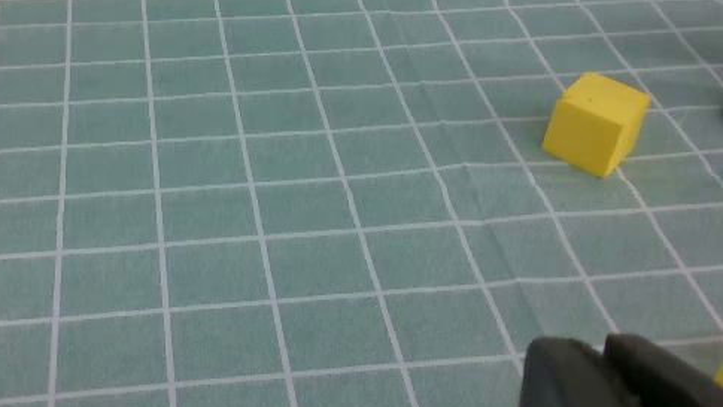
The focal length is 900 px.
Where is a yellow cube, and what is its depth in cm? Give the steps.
Location: (598, 115)
Opposite edges: (578, 165), (613, 80)
Apparent size = sqrt((613 - 578)^2 + (165 - 80)^2) = 92 px
Actual size ≈ 4.8 cm
Depth = focal length * actual size / apparent size = 900 * 4.8 / 92 = 47.0 cm
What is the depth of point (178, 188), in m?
0.463
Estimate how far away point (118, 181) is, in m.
0.466
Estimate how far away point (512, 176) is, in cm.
47.3
